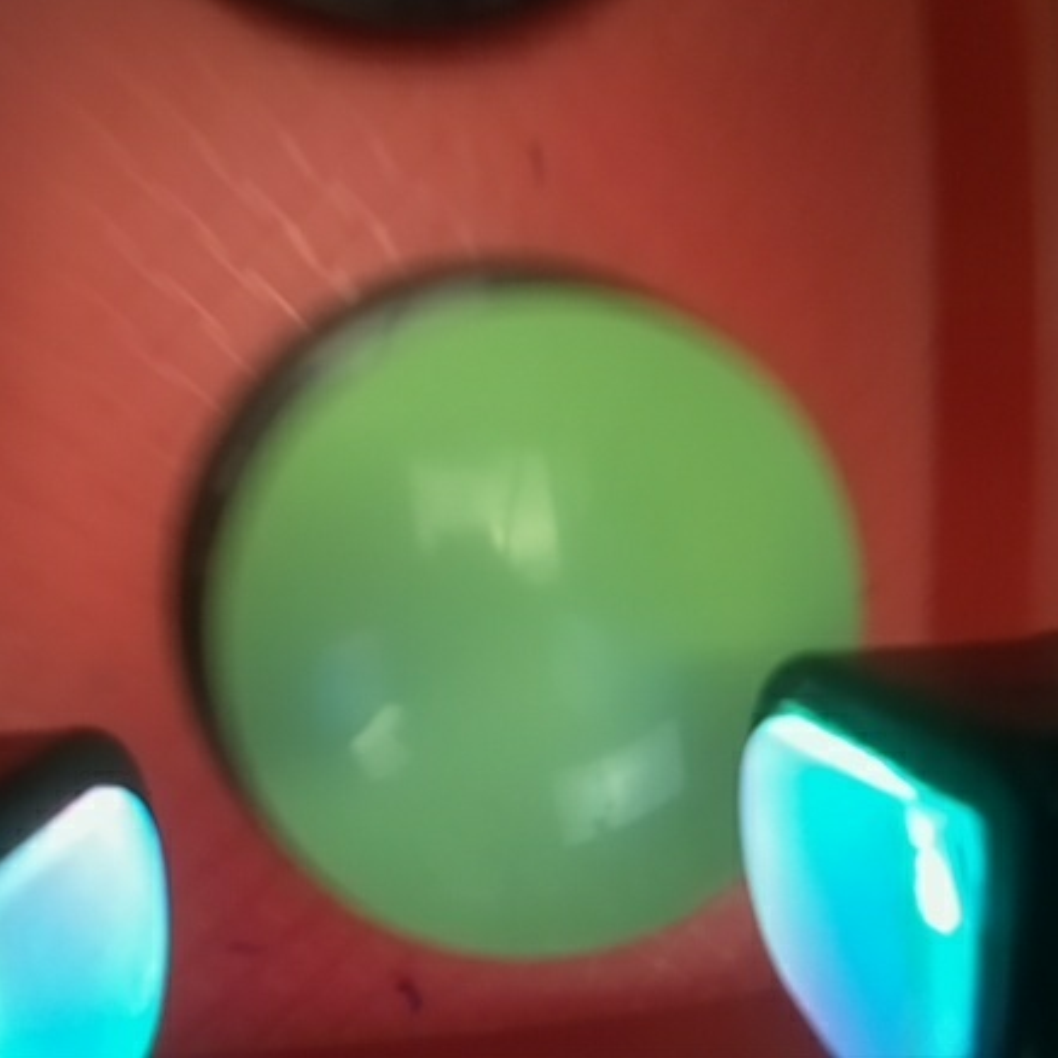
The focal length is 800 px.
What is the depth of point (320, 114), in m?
0.105
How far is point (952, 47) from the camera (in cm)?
11.4
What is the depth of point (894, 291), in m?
0.119
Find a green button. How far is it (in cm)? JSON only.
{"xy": [525, 629], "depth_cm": 7.9}
